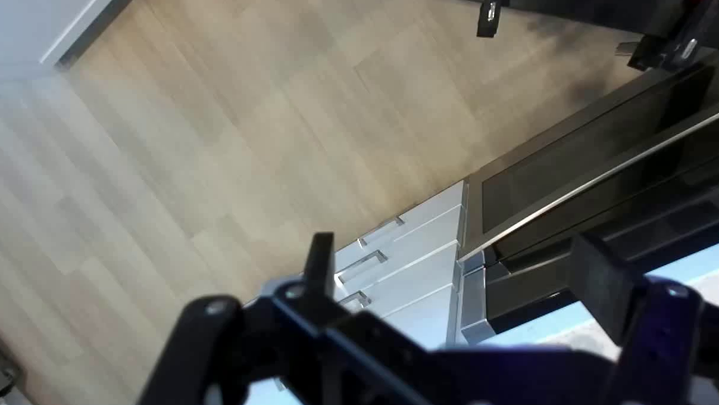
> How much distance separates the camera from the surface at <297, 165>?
Approximately 4.9 ft.
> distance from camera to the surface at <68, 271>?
The surface at <68, 271> sits about 6.3 ft away.
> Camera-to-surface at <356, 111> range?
Around 4.5 ft.
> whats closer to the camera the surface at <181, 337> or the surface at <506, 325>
Should be the surface at <181, 337>.
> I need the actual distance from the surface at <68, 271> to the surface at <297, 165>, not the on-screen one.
approx 4.0 ft
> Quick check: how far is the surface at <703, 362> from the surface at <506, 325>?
I get 1.4 ft.
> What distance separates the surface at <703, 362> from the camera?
0.4 ft, roughly.
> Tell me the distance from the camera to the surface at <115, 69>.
Roughly 5.1 ft from the viewpoint.
